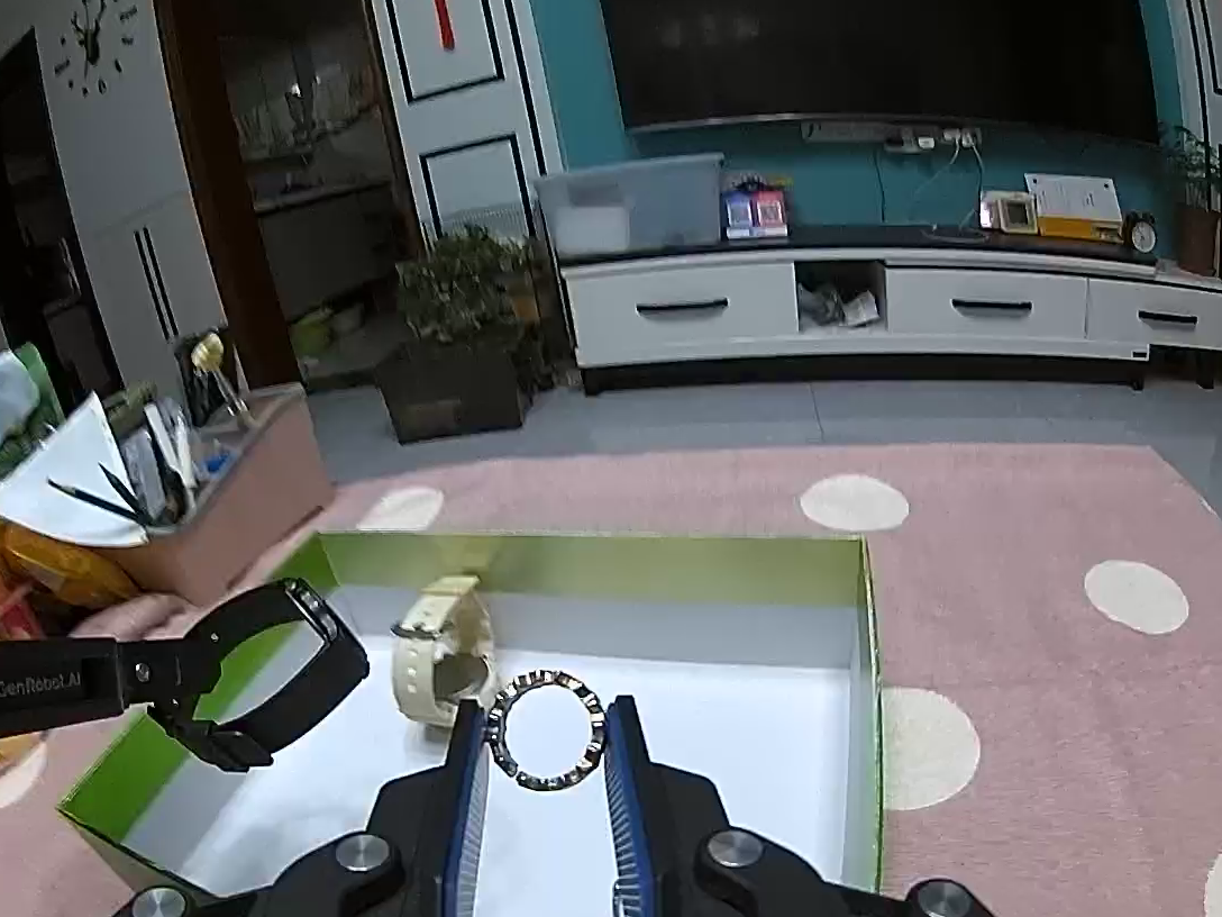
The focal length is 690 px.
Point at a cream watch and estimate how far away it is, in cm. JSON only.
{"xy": [445, 632], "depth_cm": 29.3}
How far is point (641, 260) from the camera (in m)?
1.640
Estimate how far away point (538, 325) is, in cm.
193.3
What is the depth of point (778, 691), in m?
0.297
